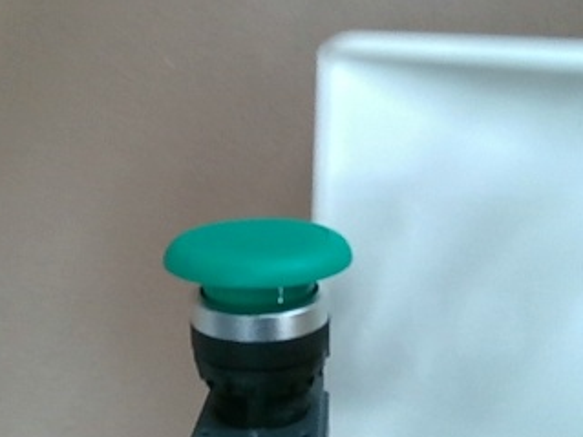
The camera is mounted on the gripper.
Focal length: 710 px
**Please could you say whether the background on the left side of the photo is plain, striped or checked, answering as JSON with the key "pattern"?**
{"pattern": "plain"}

**Please report the distance between the lens and the surface at <174, 229>. Report lengths in millimeters. Roughly is fine.**
around 337 mm

**Is the button at <260, 302> nearer than 80 mm to the camera or not?**
nope

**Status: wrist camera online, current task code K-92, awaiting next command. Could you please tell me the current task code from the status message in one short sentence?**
The current task code is K-92.

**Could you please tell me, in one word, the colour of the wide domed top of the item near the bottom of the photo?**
Green

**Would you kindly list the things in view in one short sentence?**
There is a green push button with a silver collar and black base, a white tray-like object with a raised rim, and a plain brown surface.

